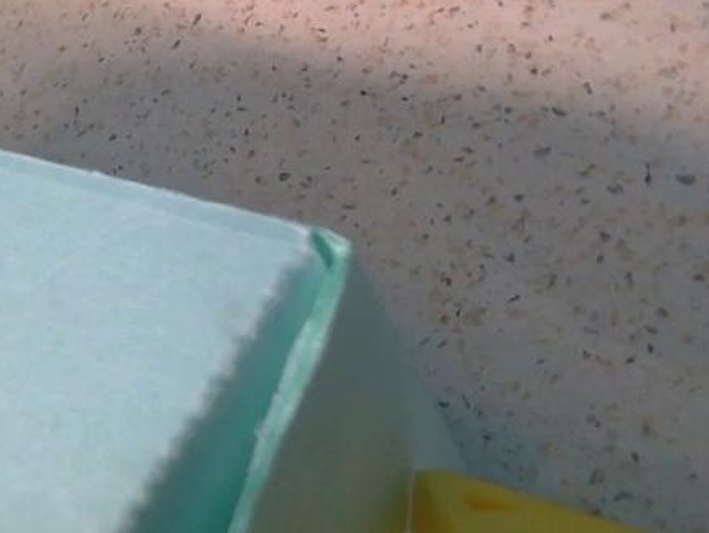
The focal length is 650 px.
### Kindly provide the distance between point [561, 228] and point [694, 5]. I need it in meters. Reply in plain English.
Around 0.065 m, point to point.

### What is the distance between the camera and point [694, 5]? I need it in meters. Reply in plain English.
Estimated at 0.164 m.

### Let me know the depth of point [139, 259]. I need it in meters. Reply in plain English.
0.064 m, roughly.

### Going by depth from the camera, is point [157, 283] the nearer one relative to point [88, 68]?
yes

### Does the gap between the lens and point [615, 283] exceed 0.3 m?
no

